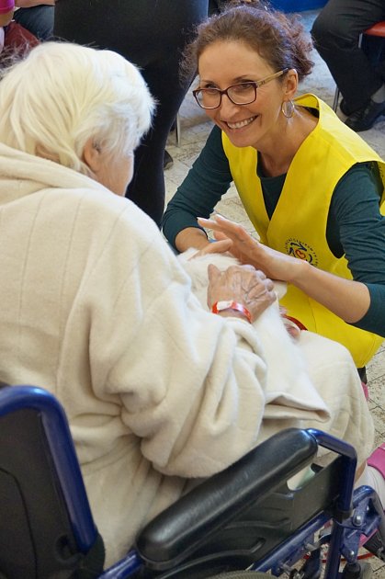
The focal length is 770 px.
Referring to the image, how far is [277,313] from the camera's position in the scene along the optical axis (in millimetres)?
1580

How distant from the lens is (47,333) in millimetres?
1082

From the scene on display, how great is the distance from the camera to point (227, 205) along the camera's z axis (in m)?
3.52

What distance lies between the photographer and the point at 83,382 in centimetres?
112

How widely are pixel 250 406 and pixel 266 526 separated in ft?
0.77

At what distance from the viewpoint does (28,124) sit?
1.14m

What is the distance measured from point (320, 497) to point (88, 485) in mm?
428

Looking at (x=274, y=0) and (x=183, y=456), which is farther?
(x=274, y=0)

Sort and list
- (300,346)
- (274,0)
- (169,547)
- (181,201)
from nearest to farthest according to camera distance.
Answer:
1. (169,547)
2. (300,346)
3. (181,201)
4. (274,0)

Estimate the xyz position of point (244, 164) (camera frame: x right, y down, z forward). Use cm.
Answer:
(14, -33, 204)

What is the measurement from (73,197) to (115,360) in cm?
24

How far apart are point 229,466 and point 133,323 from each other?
0.27m

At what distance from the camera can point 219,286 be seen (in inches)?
60.7

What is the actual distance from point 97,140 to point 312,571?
98 centimetres

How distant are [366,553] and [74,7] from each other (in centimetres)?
164

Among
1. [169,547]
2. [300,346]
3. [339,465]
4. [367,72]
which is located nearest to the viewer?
[169,547]

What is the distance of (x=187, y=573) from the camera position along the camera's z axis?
121 centimetres

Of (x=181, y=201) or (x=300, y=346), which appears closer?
(x=300, y=346)

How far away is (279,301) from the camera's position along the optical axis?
1.96 meters

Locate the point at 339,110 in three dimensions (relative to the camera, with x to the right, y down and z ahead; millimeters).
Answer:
(838, -1019, 4410)

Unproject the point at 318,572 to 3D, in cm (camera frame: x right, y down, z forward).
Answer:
(26, 58, 160)

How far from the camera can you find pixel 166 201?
3.48 meters
